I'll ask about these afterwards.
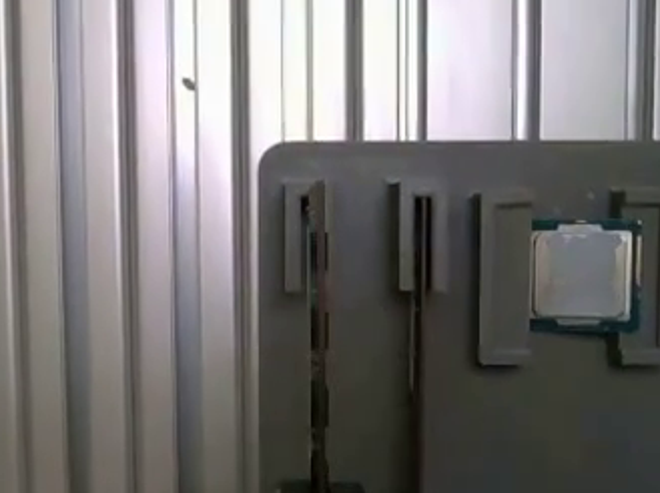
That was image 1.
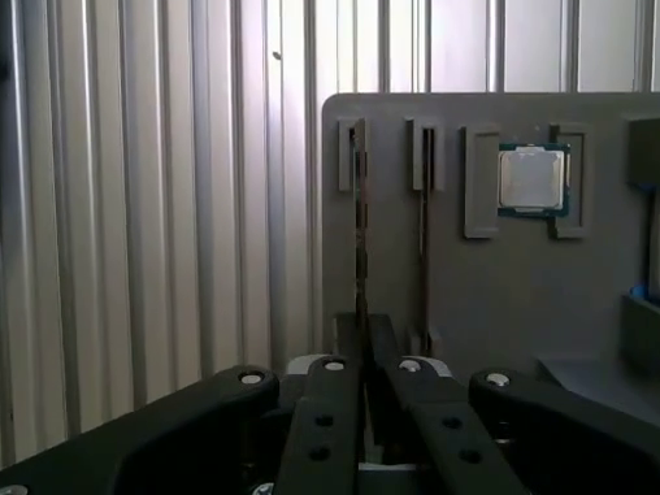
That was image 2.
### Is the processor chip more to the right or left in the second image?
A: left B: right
B

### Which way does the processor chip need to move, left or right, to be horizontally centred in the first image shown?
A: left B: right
A

